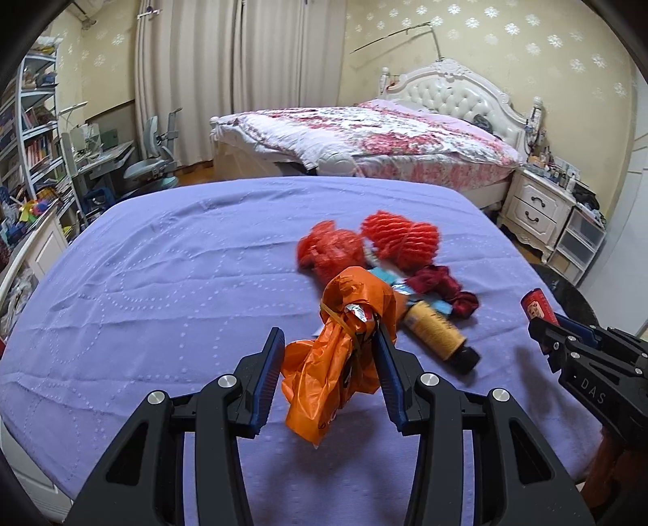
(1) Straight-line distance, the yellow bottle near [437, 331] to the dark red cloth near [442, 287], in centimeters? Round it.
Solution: About 5 cm
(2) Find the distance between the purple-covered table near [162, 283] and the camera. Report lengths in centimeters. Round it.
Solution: About 22 cm
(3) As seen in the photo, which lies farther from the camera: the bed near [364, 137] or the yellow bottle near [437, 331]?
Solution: The bed
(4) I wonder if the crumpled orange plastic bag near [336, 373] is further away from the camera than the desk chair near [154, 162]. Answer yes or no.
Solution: No
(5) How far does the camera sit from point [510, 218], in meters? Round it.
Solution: About 1.49 m
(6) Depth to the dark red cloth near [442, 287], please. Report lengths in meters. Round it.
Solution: About 0.20 m
